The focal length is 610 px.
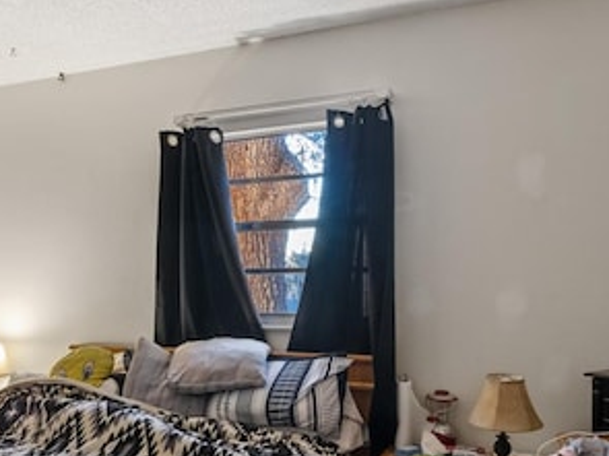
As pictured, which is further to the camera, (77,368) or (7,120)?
(7,120)

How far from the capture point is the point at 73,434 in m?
2.17

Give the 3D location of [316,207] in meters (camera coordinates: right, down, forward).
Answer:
(0.04, -0.09, 3.12)

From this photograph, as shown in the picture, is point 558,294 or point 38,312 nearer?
point 558,294

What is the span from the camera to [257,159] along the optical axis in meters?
3.27

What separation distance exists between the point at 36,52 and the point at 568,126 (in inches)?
103

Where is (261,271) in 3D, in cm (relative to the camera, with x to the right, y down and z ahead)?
(-24, 23, 318)

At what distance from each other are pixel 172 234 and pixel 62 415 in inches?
46.6

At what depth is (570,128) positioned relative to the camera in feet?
9.24

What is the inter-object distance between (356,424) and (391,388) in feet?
0.87

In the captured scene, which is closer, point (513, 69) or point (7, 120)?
point (513, 69)

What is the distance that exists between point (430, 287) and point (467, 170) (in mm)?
542

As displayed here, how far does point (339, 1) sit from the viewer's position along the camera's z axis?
2880 millimetres

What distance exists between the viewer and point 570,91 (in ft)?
9.31

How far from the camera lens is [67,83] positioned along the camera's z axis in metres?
3.56

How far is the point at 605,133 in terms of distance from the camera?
2784 millimetres

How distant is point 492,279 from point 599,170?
0.59m

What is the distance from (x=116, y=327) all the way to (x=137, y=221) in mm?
613

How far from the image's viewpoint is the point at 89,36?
3056 millimetres

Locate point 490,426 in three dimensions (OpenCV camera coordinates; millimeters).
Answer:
(652, 722, 2265)

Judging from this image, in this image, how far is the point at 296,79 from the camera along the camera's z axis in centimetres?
317
